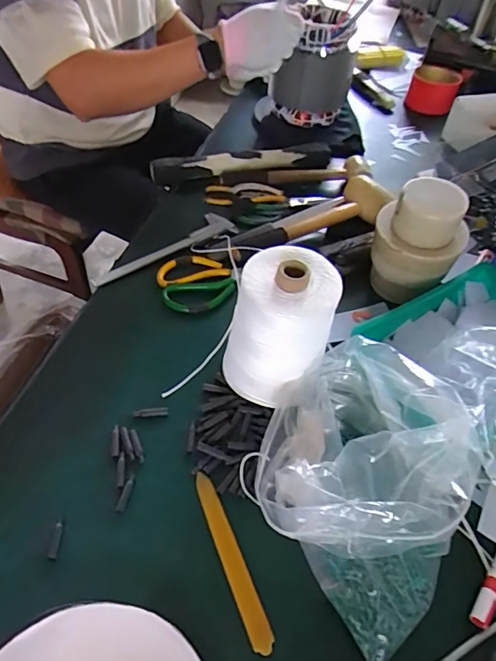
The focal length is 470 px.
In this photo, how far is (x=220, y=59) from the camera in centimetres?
73.2

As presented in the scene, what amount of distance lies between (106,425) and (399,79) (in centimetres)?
95.9

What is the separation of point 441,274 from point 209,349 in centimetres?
30.3

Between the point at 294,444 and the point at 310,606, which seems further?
the point at 294,444

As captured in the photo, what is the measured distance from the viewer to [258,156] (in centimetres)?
81.6

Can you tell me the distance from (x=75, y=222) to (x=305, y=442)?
897 mm

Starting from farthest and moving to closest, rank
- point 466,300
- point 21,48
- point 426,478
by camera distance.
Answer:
point 21,48, point 466,300, point 426,478

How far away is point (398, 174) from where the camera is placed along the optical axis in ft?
2.702

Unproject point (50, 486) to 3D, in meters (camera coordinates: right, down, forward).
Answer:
(-0.198, 0.155, 0.468)

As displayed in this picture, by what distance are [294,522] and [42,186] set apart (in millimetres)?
989

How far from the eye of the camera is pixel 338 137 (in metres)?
0.879

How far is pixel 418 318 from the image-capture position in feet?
1.887

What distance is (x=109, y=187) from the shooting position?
3.593 ft

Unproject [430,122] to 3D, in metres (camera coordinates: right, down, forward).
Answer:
(0.362, -0.413, 0.930)

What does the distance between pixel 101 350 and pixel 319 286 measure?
290 mm

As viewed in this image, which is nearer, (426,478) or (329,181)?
(426,478)

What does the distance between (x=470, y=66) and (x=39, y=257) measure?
146.9 centimetres

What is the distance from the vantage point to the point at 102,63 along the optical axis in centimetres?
73.0

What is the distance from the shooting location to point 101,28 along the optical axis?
0.885 metres

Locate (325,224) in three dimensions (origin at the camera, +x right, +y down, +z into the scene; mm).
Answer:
(120, -165, 731)

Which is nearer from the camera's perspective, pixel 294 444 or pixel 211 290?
pixel 294 444

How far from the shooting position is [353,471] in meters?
0.426

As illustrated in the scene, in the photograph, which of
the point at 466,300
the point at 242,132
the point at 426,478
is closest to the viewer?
the point at 426,478
